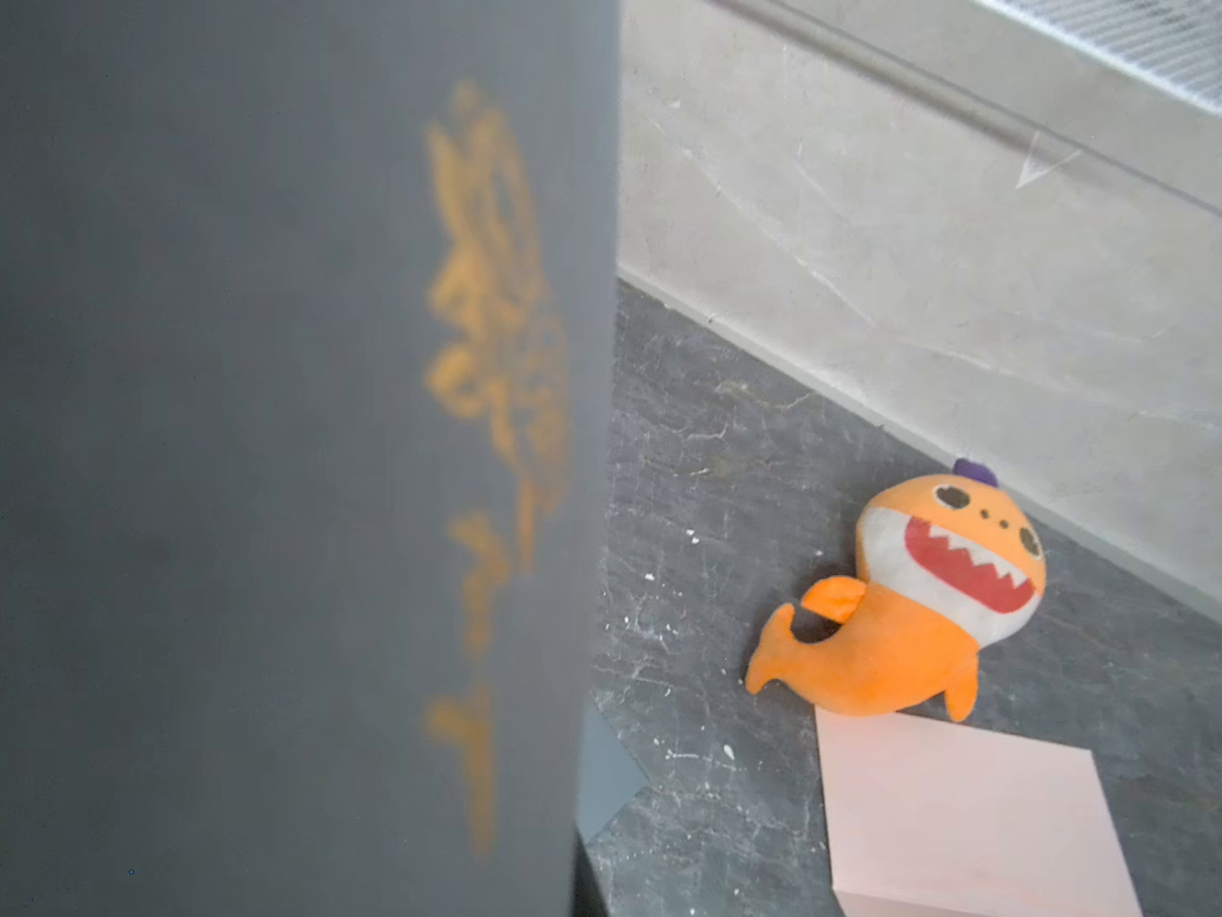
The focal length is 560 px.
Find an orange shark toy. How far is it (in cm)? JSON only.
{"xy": [949, 581], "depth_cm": 36.9}
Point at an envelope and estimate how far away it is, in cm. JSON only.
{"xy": [978, 860], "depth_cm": 37.1}
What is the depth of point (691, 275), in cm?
56.3
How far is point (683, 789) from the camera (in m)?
0.361
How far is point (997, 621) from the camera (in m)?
0.365
